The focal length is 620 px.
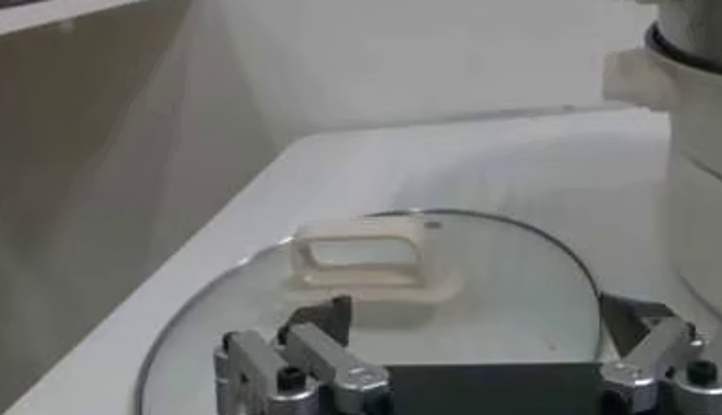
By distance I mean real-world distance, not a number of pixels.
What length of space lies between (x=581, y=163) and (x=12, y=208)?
82.8cm

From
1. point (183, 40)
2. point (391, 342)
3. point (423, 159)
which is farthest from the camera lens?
point (183, 40)

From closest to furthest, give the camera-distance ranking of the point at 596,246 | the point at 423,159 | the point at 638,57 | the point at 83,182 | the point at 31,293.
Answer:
the point at 638,57
the point at 596,246
the point at 423,159
the point at 83,182
the point at 31,293

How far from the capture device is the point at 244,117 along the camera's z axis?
2.637 feet

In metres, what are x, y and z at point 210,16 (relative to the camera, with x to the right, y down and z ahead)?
(-0.178, -0.229, 0.758)

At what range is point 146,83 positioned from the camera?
2.699 ft

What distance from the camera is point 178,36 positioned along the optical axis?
0.781 metres

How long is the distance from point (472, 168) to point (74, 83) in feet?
1.839

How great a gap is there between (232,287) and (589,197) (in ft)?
0.941

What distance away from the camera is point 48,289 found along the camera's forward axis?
3.382 ft

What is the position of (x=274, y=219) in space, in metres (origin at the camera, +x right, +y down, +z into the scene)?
(-0.074, 0.010, 0.570)

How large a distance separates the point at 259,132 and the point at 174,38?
6.00 inches

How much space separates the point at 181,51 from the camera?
2.587ft

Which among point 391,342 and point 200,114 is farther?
point 200,114

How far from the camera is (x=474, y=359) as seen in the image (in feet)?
1.139

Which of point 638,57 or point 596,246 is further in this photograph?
point 596,246

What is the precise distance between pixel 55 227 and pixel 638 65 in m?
0.881

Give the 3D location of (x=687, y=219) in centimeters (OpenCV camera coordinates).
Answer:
(18.1, 0.7, 32.6)

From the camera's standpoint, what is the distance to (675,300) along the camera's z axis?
1.157 feet

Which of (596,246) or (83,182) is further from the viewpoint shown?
(83,182)

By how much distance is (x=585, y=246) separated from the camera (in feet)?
1.400

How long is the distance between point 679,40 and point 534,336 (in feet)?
0.594

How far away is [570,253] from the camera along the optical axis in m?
0.414
